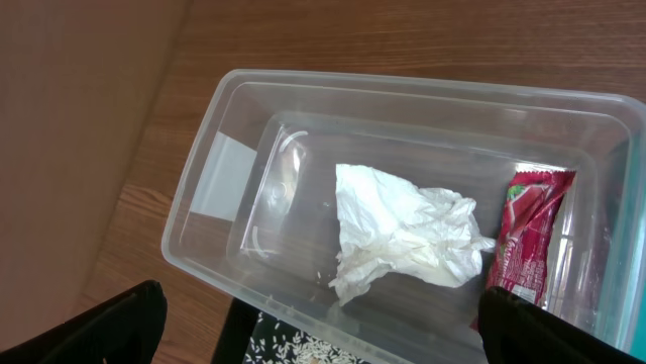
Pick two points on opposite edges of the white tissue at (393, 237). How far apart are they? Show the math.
Real size ~ 12.2 cm
Endpoints: (340, 234), (493, 243)
Size in the image = sqrt((493 - 340)**2 + (243 - 234)**2) = 153 px
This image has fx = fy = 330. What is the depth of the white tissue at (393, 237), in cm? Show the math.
Depth = focal length * real size / size in the image = 330 * 12.2 / 153 = 26.3 cm
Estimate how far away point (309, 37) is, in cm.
42.2
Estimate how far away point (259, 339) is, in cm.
33.9
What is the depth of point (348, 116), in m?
0.335
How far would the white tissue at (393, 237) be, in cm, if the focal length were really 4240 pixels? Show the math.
Depth = focal length * real size / size in the image = 4240 * 12.2 / 153 = 338.1 cm
